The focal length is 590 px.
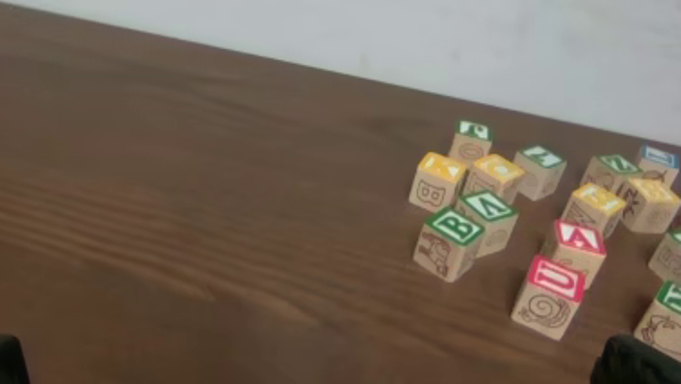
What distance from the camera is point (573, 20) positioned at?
564mm

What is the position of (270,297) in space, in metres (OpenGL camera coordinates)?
(-0.040, -0.060, -0.336)

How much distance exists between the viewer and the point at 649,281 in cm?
41.2

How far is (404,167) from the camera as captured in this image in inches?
18.98

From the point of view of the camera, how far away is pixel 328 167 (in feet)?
1.52

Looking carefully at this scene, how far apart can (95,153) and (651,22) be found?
50.6 cm

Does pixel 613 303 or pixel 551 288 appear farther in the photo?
pixel 613 303

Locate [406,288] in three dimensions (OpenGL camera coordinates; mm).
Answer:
(39, -58, -363)

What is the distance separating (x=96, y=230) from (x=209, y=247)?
7.0 cm

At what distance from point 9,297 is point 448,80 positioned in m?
0.46

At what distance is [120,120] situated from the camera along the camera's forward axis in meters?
0.47

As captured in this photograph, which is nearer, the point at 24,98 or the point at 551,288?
the point at 551,288

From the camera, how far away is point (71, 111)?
0.47 meters

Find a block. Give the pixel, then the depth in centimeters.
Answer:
(576, 247), 37.7 centimeters

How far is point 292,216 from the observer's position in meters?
0.40

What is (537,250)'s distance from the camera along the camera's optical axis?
41.9cm

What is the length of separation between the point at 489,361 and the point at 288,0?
411mm

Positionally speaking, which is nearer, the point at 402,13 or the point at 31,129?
the point at 31,129
